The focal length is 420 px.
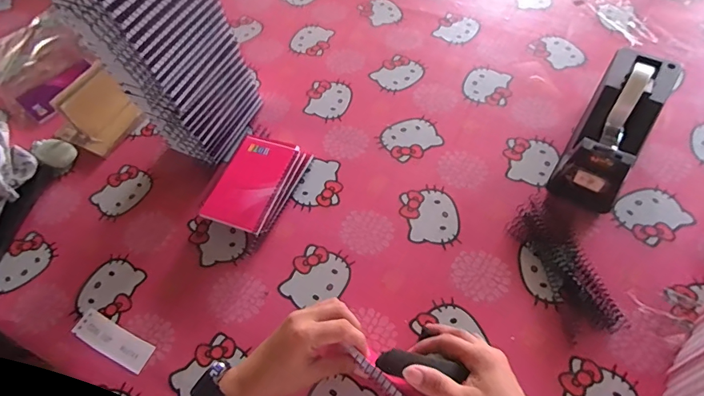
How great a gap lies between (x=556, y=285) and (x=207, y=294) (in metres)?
0.411

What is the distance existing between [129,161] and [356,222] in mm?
360

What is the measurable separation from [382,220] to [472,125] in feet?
0.680

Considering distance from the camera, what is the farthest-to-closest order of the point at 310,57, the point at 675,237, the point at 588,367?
the point at 310,57, the point at 675,237, the point at 588,367

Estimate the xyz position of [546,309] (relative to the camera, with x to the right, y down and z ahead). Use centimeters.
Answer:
(21.7, 12.4, 46.7)

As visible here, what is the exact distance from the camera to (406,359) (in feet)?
1.189

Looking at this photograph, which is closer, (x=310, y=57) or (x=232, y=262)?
(x=232, y=262)

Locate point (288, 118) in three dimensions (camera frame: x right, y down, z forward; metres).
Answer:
(-0.099, -0.124, 0.652)

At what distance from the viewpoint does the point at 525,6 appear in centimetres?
75.8

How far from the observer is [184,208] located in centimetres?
57.2

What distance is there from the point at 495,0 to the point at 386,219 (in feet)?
1.658

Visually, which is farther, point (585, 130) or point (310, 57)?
point (310, 57)

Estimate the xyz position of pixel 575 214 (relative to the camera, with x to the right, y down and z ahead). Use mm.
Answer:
(272, 21, 509)

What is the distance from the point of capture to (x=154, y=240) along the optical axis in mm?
549

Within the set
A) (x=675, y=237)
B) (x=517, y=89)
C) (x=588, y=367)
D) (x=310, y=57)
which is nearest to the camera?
(x=588, y=367)

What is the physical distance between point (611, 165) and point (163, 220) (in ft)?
1.828

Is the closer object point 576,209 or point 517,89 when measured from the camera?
point 576,209

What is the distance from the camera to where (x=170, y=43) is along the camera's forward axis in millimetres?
463

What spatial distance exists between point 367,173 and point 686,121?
457 millimetres

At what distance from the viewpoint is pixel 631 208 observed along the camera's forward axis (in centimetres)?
52.5

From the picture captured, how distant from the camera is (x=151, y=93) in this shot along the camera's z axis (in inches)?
18.26

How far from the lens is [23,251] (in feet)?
1.820

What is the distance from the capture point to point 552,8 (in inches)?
29.37
